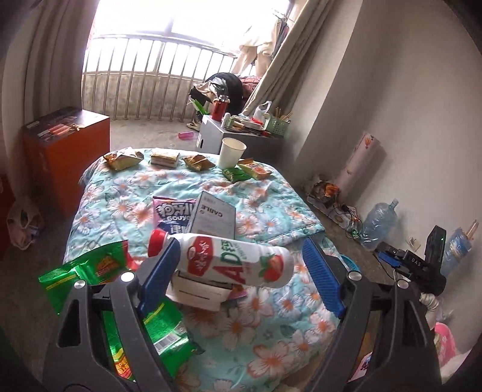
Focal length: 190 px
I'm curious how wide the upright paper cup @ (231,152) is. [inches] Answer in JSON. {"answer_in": 2.5}
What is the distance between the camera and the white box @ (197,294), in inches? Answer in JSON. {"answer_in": 9.1}
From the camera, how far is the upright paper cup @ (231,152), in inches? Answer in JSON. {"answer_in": 20.1}
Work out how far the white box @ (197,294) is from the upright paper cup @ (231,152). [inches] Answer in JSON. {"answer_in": 15.0}
